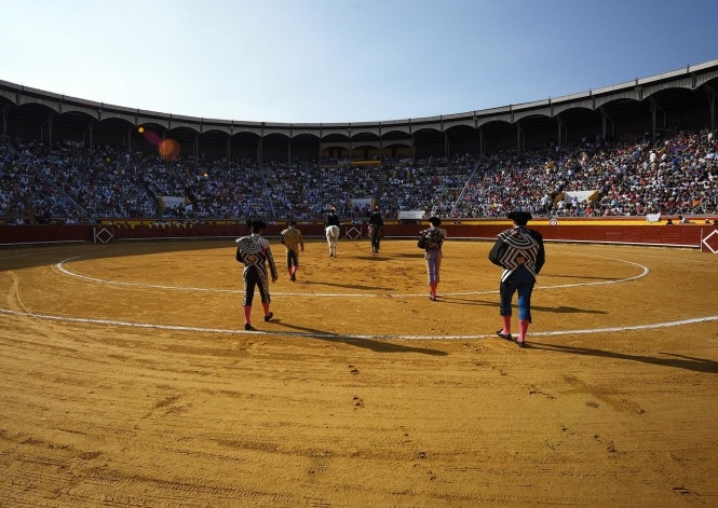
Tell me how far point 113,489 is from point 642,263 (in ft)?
59.8

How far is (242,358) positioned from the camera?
5.12 m

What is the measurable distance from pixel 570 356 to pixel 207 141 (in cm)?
5006

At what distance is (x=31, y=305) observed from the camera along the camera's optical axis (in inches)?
322

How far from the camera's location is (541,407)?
377cm

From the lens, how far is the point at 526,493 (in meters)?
2.62

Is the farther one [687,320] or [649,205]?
[649,205]

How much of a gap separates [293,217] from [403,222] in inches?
440

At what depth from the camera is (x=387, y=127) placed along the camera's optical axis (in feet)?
158

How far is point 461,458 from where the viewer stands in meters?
3.00

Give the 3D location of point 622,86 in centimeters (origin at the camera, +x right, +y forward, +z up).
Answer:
(2215, 3459, 1407)

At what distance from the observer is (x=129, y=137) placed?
42.8m

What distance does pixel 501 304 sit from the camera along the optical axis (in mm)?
6043

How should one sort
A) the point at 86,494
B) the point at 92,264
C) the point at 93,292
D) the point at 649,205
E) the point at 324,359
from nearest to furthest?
the point at 86,494
the point at 324,359
the point at 93,292
the point at 92,264
the point at 649,205

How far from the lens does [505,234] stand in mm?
5855

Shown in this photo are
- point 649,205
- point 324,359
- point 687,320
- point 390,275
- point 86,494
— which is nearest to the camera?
point 86,494

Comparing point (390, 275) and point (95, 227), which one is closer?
point (390, 275)

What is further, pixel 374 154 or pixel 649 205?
pixel 374 154

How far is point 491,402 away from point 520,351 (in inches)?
70.5

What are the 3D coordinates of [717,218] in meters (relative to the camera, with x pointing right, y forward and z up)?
(20.21, 23.20, 2.01)

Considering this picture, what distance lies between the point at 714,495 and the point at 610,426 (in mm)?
861

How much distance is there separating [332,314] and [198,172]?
138ft

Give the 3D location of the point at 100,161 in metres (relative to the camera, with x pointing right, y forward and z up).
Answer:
(-24.73, 39.44, 8.90)
